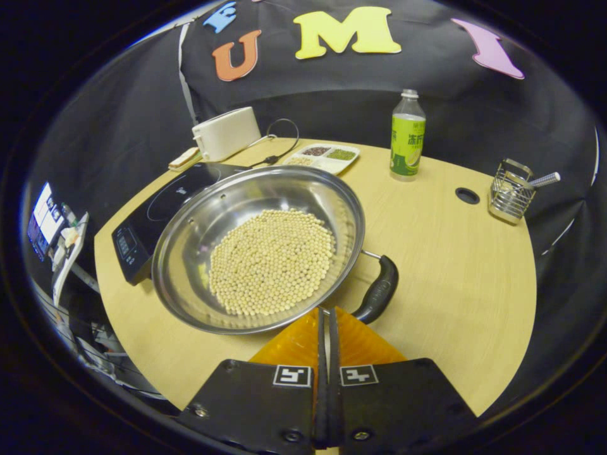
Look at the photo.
Comparing how far point (358, 296) and point (227, 140) are from the camera, the nearer is point (358, 296).
In this image, the depth of point (225, 307) is roughly 213 millimeters.
For point (217, 213) versus point (255, 280), closer to the camera is point (255, 280).
Point (395, 96) appears at a camera distance of 420 millimeters.
The range from the camera to point (423, 152) is 504 millimeters.
The real-world distance between point (227, 140) and point (225, 307) is approximately 583 millimeters.
From point (423, 152) to point (358, 296) it is 548 millimeters.
Point (217, 213) and point (255, 280) are 144 millimeters apart.
